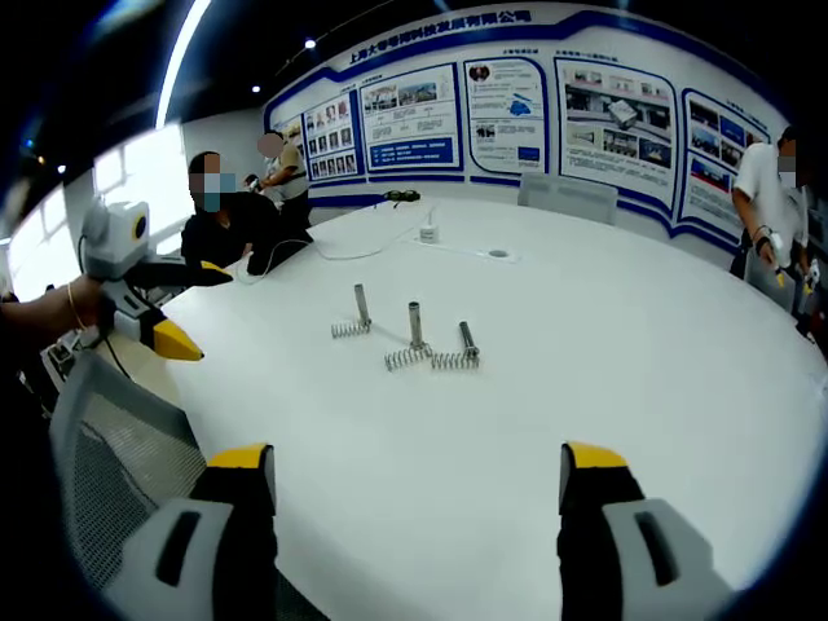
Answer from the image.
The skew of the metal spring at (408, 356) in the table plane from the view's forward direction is 72°.
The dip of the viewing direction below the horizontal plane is 32°.
